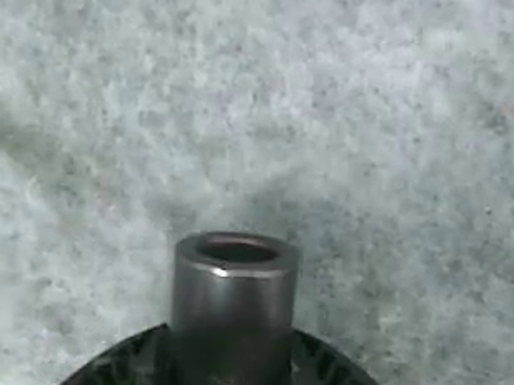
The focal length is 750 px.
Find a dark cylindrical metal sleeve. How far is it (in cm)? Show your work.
Pixel: (236, 279)
Opposite edges: (170, 354), (290, 364)
Size in pixels = sqrt((290 - 170)**2 + (364 - 354)**2) = 120 px
Real size ~ 1.8 cm
Depth = focal length * real size / size in pixels = 750 * 1.8 / 120 = 11.2 cm
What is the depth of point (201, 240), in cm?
11.8
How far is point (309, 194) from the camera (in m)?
0.12
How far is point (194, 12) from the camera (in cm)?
11.8
